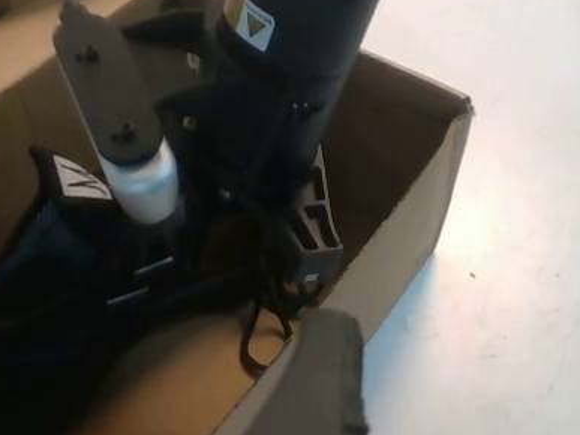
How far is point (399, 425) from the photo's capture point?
0.494 m

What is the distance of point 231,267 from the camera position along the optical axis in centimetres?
51.0

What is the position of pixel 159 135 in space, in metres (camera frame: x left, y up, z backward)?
(0.047, 0.029, -0.325)

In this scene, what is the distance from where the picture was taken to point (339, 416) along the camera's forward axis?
0.086m

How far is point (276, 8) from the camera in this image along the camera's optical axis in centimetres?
32.7

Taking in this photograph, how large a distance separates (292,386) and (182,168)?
29.2cm

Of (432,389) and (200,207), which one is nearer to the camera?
(200,207)

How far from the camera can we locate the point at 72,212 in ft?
1.400

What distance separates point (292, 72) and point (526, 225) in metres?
0.294

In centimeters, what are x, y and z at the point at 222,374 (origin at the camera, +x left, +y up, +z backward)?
(3.8, -8.7, -51.0)

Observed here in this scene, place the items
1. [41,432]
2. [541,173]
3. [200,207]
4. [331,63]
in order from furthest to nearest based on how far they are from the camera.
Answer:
[541,173], [41,432], [200,207], [331,63]

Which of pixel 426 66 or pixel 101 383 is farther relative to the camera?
pixel 426 66

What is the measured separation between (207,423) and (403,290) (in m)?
0.141

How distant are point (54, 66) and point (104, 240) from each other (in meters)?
0.123

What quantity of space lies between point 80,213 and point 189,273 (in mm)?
68

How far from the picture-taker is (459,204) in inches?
23.63

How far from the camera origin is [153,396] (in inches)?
19.70

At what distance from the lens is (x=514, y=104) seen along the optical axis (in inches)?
26.22

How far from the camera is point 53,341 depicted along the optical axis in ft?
1.451

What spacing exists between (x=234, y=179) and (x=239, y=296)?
16.3 cm

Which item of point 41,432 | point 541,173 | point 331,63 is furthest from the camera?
point 541,173

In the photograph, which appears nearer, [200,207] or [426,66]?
[200,207]

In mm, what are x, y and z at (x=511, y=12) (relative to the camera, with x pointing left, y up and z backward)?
(-181, 167, -740)
